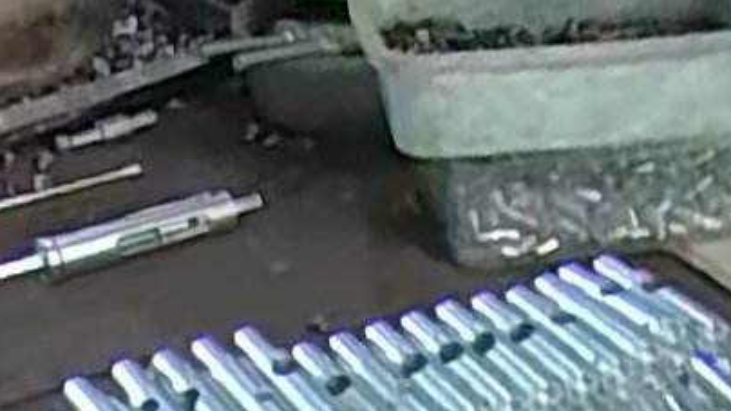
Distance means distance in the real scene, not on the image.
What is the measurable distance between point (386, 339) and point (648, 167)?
19.3 cm

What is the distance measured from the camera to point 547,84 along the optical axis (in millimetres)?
489

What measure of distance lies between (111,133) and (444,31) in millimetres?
164

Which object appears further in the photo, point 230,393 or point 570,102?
point 570,102

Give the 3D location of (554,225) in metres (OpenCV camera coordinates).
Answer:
(0.073, 0.008, 0.540)

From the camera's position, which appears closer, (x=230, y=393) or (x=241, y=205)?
(x=230, y=393)

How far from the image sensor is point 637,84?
0.50 metres

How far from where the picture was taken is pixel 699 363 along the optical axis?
425 millimetres

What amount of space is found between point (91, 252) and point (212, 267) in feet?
0.17

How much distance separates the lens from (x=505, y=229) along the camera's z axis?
0.54 metres

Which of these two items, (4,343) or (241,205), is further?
(241,205)

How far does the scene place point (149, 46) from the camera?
0.65 meters

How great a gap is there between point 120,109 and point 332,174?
0.333 feet

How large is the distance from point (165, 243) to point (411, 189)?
0.343 ft

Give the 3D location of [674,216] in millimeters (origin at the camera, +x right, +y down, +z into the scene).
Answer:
(122, 4, 559)

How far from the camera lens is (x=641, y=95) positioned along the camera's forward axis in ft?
1.64

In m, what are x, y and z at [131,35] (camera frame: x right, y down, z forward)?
(-0.113, -0.082, 0.658)

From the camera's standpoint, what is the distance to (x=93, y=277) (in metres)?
0.54

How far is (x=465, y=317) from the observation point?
0.42 m

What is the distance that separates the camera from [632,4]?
0.57 metres

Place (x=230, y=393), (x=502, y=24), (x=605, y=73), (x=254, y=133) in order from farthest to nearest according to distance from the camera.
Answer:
(x=254, y=133) > (x=502, y=24) > (x=605, y=73) > (x=230, y=393)

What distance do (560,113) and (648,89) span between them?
32 mm

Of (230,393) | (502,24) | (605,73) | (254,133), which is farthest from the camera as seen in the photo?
(254,133)
